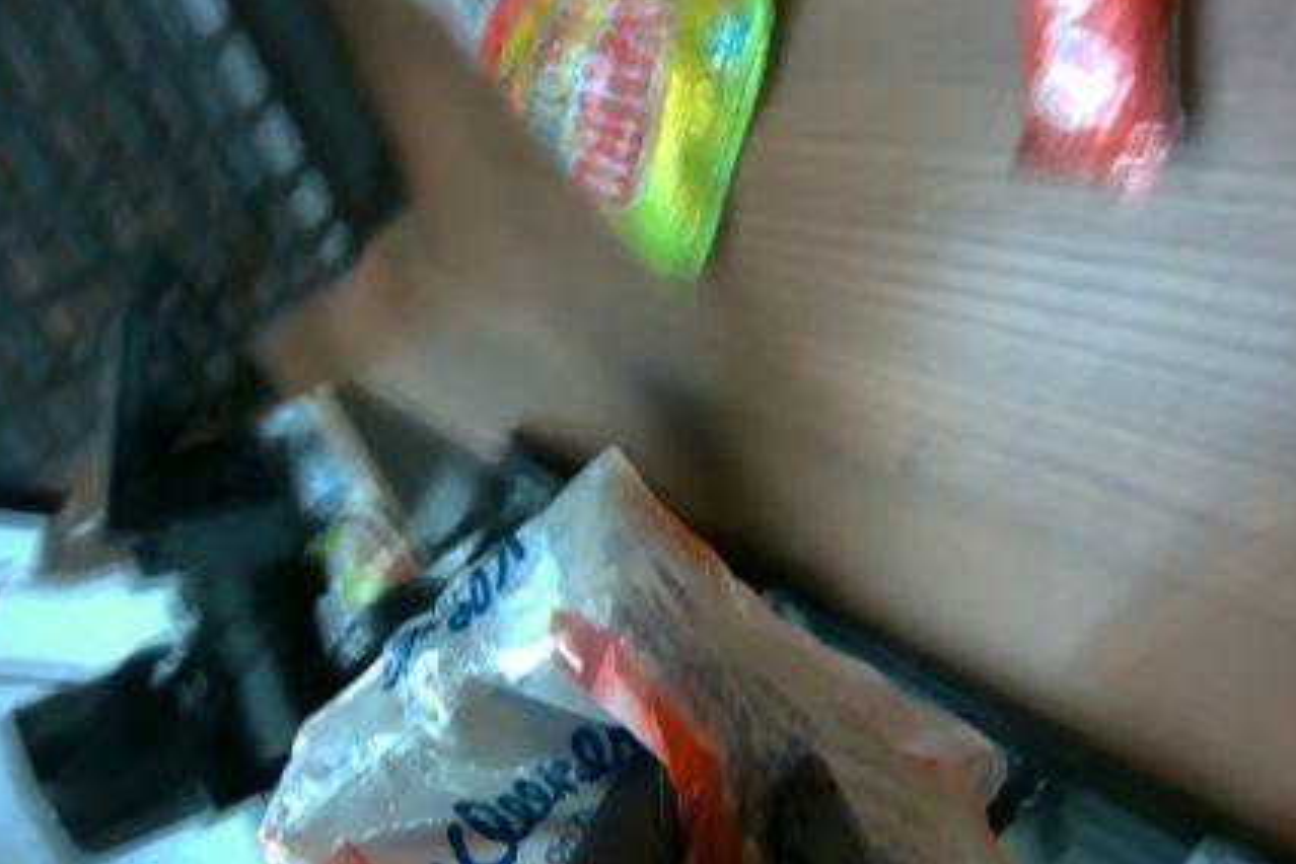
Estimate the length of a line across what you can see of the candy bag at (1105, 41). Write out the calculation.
Physical span: about 2.7 cm
Endpoints: (1025, 43), (1171, 41)
Span in pixels = sqrt((1171 - 1025)^2 + (43 - 41)^2) = 146 px
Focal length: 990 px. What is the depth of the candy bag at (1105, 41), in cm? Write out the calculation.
Distance = focal length * physical span / span in pixels = 990 * 2.7 / 146 = 18.3 cm
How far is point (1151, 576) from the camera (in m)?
0.265
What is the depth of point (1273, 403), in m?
0.210
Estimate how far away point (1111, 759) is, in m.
0.325
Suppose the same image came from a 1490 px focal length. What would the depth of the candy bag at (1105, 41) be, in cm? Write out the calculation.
Distance = focal length * physical span / span in pixels = 1490 * 2.7 / 146 = 27.6 cm
